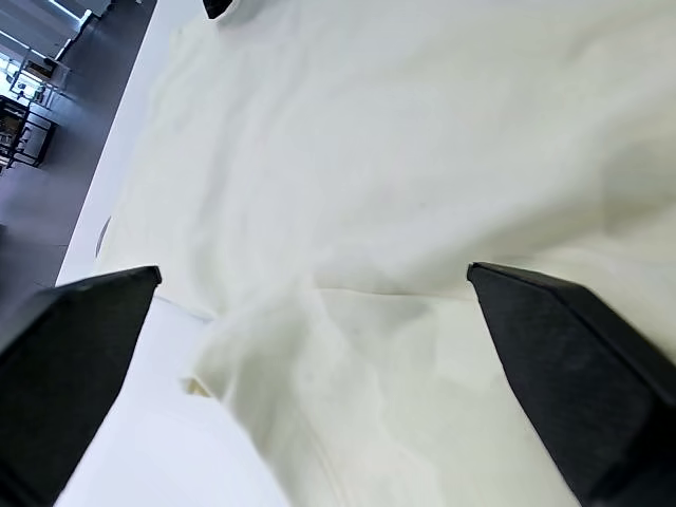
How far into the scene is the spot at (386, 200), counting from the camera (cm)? 15.6 centimetres
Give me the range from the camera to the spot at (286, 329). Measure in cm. 16.6 centimetres
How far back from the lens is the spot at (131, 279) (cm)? 8.6 centimetres
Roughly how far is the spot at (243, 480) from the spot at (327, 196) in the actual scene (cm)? 15.1 centimetres
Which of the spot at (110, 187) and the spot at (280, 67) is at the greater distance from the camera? the spot at (110, 187)
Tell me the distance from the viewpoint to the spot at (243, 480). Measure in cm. 15.4 centimetres
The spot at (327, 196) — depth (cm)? 18.3 centimetres
